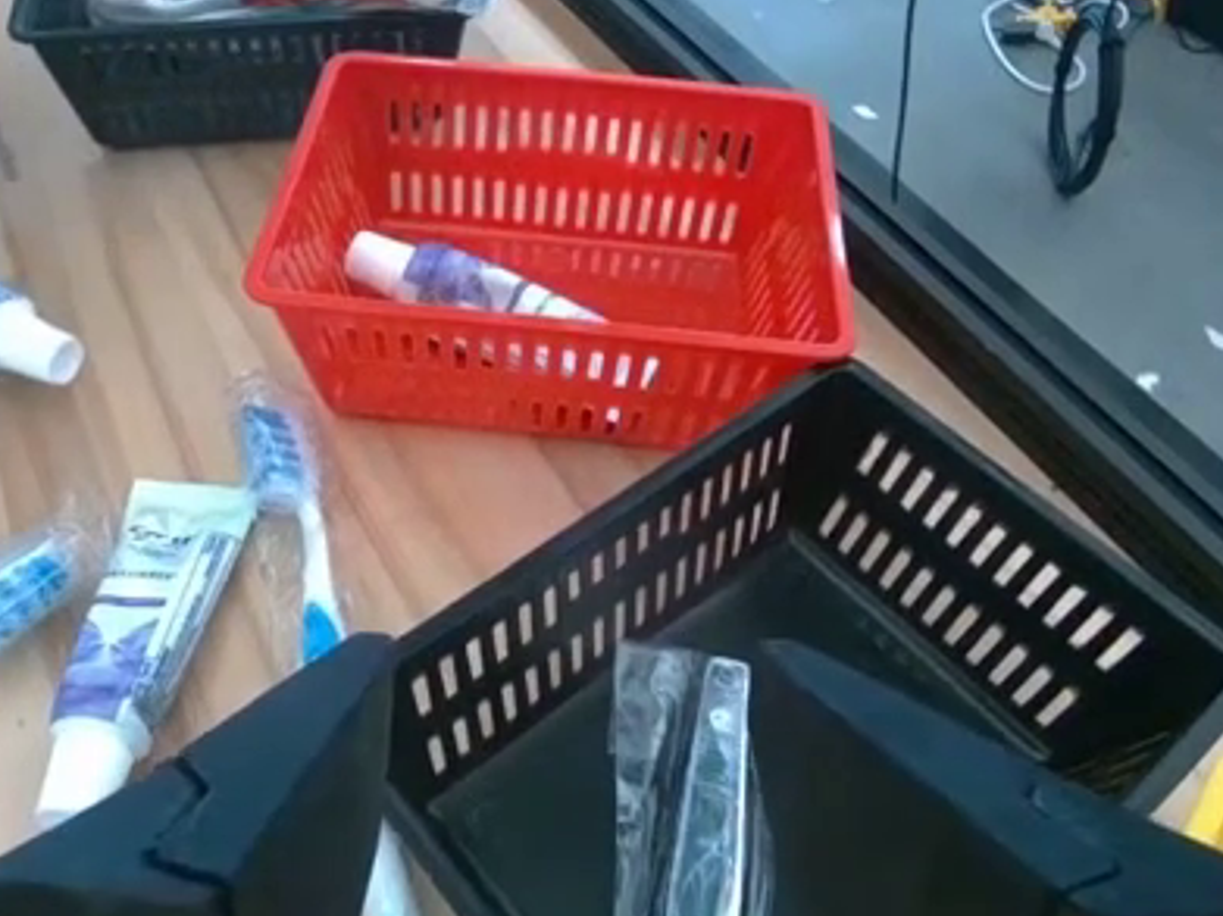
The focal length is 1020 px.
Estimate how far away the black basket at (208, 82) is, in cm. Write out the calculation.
Physical span: about 14.4 cm
Edge pixels: (17, 40), (458, 40)
Apparent span = 458 - 17 = 441 px
Distance from the camera = focal length * physical span / apparent span = 1020 * 14.4 / 441 = 33.3 cm
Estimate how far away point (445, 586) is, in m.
0.268
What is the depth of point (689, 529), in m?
0.239
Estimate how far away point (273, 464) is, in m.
0.277
